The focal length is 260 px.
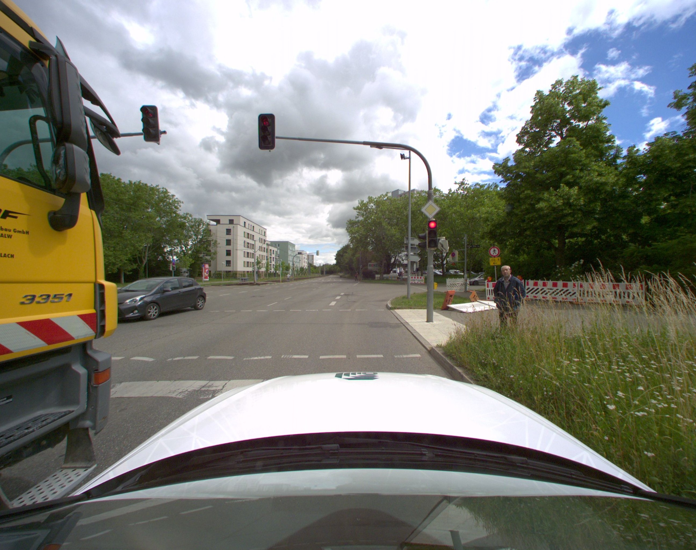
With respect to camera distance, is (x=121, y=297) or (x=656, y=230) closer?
(x=121, y=297)

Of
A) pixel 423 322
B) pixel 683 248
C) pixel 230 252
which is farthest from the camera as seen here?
pixel 230 252

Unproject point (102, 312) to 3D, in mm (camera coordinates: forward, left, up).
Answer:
(1657, 1592, -245)

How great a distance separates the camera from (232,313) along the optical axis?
1054 centimetres

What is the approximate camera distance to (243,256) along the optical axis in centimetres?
7651

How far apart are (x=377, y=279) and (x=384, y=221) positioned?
1036 cm

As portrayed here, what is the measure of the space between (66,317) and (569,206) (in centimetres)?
1648

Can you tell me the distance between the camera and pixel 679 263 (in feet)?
33.9

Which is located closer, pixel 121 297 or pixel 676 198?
pixel 121 297

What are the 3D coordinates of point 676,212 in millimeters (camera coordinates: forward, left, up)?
(10711, -13313, 2480)

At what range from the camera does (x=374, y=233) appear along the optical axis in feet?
154

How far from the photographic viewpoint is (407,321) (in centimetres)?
804

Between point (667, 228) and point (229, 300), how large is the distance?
21.9m

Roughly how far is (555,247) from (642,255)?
17.8ft

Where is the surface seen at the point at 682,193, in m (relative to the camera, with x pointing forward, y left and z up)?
(11.22, -14.22, 3.40)

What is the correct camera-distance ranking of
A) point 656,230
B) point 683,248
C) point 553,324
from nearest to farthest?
point 553,324
point 683,248
point 656,230

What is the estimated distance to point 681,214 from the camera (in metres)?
10.4

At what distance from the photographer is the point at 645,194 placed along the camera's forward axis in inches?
437

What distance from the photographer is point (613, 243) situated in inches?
569

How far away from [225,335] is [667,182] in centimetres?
1790

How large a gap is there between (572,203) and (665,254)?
519 centimetres

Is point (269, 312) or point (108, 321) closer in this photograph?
point (108, 321)

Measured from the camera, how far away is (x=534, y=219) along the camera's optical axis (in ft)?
46.6
